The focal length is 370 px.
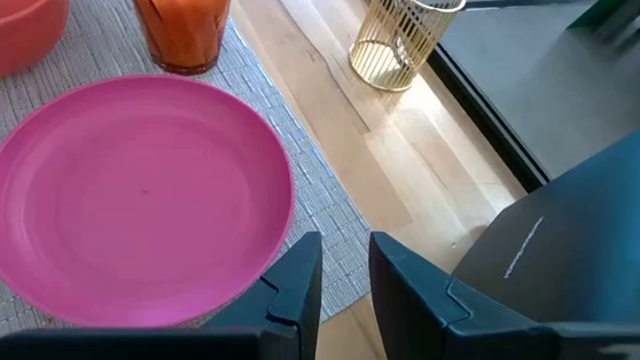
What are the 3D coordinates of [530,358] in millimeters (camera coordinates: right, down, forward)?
(23, 20, 40)

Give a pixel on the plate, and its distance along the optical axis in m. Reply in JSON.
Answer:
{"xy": [138, 196], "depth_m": 0.267}

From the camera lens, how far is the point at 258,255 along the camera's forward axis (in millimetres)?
255

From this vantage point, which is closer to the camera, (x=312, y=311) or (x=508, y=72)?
(x=312, y=311)

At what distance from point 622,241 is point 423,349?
134mm

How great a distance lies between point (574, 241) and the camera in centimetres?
17.6

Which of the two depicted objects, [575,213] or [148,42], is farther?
[148,42]

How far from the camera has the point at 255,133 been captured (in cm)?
30.3

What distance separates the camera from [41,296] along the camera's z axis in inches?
8.10

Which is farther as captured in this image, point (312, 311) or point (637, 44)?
point (637, 44)

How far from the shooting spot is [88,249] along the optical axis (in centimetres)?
24.0

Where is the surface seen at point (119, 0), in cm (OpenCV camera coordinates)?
(-19.7, -17.7, 36.7)

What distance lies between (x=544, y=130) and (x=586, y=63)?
77.4cm

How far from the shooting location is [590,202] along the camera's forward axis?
0.194 metres

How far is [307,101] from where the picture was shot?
1.198ft

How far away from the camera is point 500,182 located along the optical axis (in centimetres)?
37.2

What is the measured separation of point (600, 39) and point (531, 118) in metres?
1.131

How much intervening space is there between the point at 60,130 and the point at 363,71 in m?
0.279
